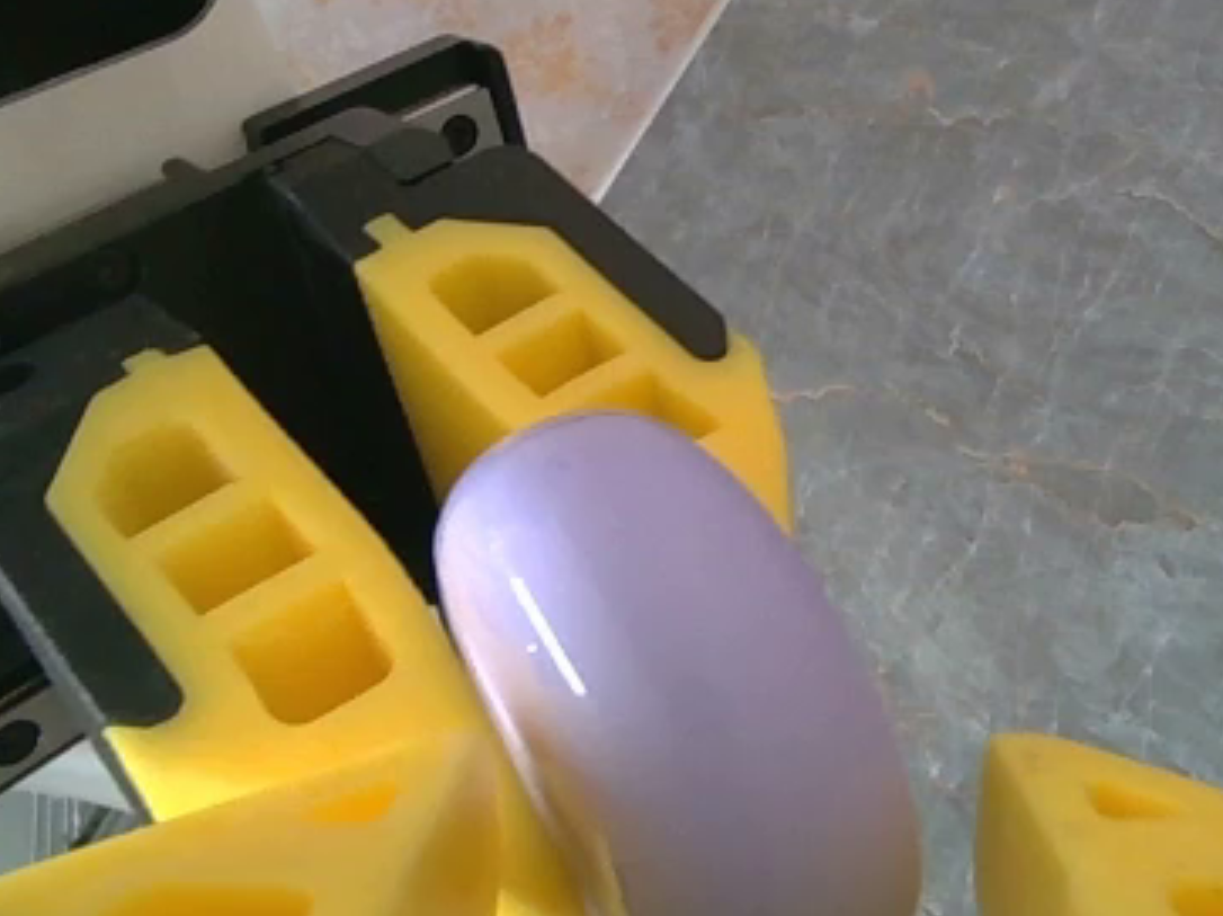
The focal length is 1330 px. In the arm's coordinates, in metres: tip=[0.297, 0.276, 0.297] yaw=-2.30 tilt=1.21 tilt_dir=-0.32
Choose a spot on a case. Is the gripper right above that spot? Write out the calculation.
Case: pixel (670, 752)
Where the gripper would land: (738, 793)
Error right in the picture ≈ 0.010 m (measured parallel to the ground, though from here the point appears left of the landing spot)
Error up in the picture ≈ -0.002 m
Picture right, in the arm's axes = (cos(yaw), sin(yaw)) = (cos(-2.30), sin(-2.30)) = (-0.666, -0.746)
Picture up, in the arm's axes = (-sin(yaw), cos(yaw)) = (0.746, -0.666)
Move = error right × picture right + error up × picture up = 0.010 × (-0.666, -0.746) + (-0.002) × (0.746, -0.666) = (-0.008, -0.006) m
Goal = tip + move = (0.297, 0.276) + (-0.008, -0.006) = (0.289, 0.270) m
Distance to move = √((-0.008)² + (-0.006)²) = 0.010 m
Lined up (within 0.02 m)? 0.010 < 0.02, so yes
